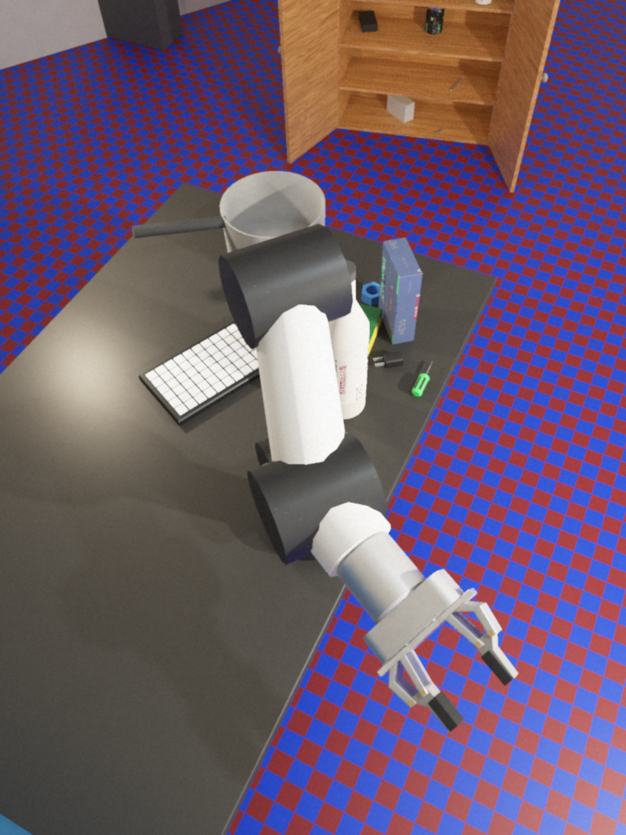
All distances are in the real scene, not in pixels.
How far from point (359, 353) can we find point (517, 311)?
4.050 feet

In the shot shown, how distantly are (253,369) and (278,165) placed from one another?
63.01 inches

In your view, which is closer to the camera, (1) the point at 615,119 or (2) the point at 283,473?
(2) the point at 283,473

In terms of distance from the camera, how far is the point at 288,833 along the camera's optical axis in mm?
1370

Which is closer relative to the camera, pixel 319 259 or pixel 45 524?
pixel 319 259

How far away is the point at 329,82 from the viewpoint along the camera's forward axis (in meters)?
2.561

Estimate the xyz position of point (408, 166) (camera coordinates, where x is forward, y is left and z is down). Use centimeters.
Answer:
(259.2, -34.6, -90.6)

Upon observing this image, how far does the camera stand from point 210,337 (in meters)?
1.291

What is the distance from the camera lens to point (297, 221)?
4.907 ft

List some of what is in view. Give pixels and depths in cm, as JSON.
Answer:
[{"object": "screwdriver", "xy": [421, 382], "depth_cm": 121.8}, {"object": "keyboard", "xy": [203, 374], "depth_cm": 124.1}]

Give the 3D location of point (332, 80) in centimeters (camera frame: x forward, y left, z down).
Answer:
(256.6, -6.8, -120.5)

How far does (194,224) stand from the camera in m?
1.315

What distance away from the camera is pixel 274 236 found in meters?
1.470

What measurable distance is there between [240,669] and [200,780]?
14.1 centimetres

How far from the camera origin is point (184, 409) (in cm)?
119.8

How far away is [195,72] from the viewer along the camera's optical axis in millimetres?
3010

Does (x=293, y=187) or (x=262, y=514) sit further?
(x=293, y=187)

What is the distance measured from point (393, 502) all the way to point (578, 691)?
1.904 feet
